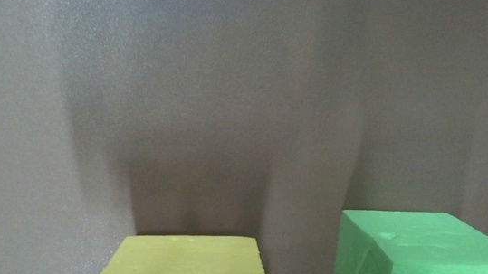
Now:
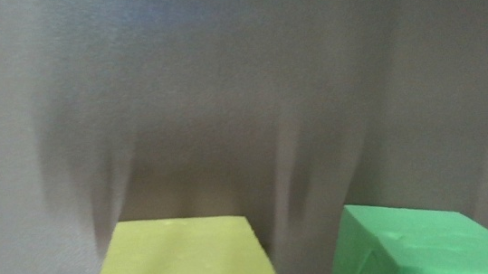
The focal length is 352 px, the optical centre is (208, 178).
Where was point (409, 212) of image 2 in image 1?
[402, 215]
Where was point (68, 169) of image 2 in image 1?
[92, 186]
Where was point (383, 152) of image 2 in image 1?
[375, 161]
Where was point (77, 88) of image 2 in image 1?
[99, 113]
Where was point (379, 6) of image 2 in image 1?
[366, 32]
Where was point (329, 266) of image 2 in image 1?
[331, 266]
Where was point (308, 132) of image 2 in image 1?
[307, 145]
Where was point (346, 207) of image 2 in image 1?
[344, 212]
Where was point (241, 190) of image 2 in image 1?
[248, 200]
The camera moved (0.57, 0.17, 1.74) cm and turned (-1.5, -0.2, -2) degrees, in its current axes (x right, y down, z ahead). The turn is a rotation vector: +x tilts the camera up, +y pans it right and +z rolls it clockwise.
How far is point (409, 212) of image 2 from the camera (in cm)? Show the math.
In image 1: (402, 215)
Lens distortion: small
With the camera's turn undone = (402, 215) rotated by (1.5, 0.2, 2) degrees = (402, 213)
Parallax in x = 402 − 409 = -7 px, too small to triangulate
Estimated depth ≈ 17.2 cm
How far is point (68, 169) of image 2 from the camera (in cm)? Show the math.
In image 1: (92, 186)
Lens distortion: small
With the camera's turn undone = (92, 186) rotated by (1.5, 0.2, 2) degrees = (93, 173)
Parallax in x = 93 − 68 = 25 px
Pixels from centre = 93 − 208 = -115 px
Depth = (focal length × move right − pixels from centre × move ahead) ÷ parallax = (352 × 0.57 − (-115) × 1.74) ÷ 25 = (200.64 − (-200.1)) ÷ 25 = 400.74 ÷ 25 = 16.0 cm
